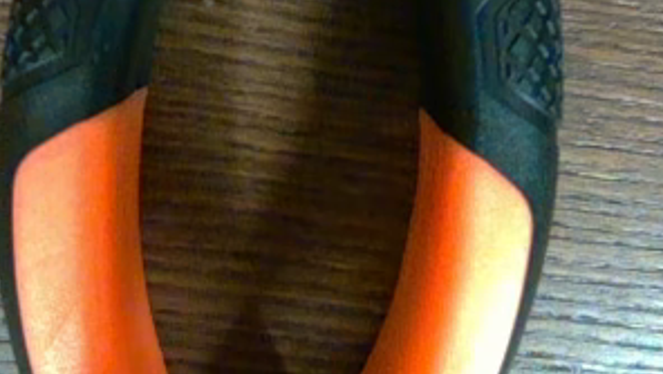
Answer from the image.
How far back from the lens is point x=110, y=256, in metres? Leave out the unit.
0.066

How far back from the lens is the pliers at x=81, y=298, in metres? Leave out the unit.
0.066

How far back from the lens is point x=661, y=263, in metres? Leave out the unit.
0.089

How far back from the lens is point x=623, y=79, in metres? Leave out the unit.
0.083

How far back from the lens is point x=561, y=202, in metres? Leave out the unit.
0.086

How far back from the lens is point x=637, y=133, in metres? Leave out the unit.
0.085

